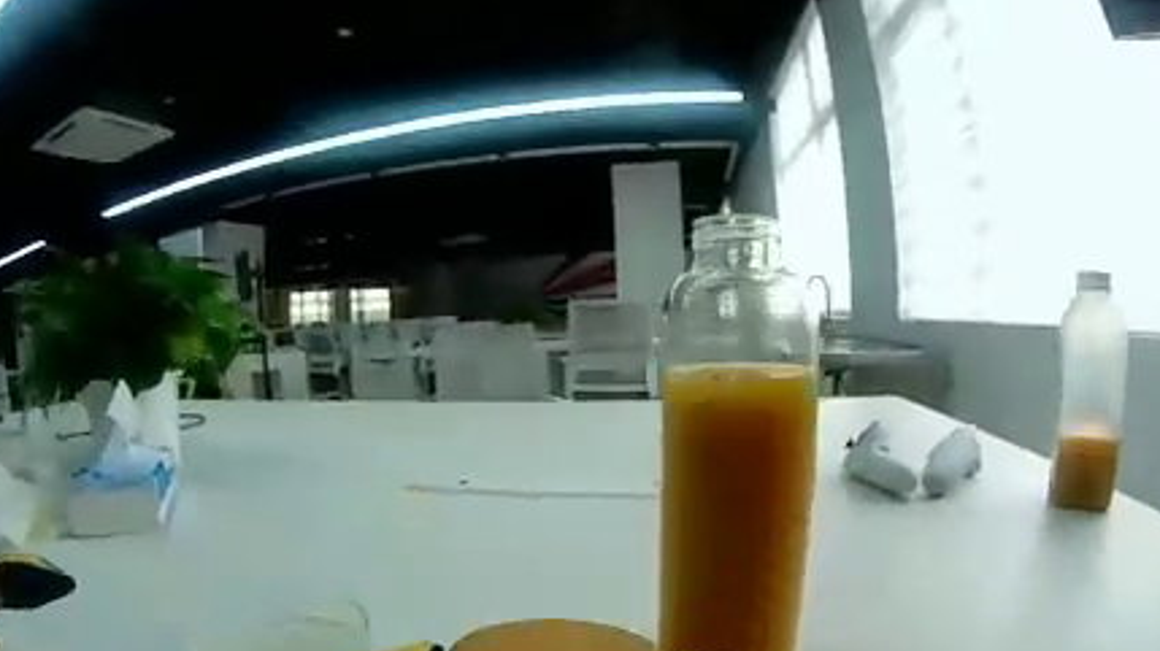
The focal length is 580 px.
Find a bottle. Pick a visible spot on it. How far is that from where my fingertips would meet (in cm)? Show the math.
Where the fingertips would meet: at (619, 613), depth ~ 12.8 cm
Bottle: at (739, 357), depth ~ 21.1 cm
Ahead = object depth - fingertip depth = 21.1 - 12.8 = 8.3 cm
Right of the fingertips ~ 5.2 cm
Down from the fingertips ~ -6.3 cm
Total distance = sqrt(ahead**2 + right**2 + down**2) = sqrt(8.3**2 + 5.2**2 + (-6.3)**2) = 11.6 cm
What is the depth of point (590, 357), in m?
3.207
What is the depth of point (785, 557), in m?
0.213
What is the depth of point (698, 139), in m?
4.659
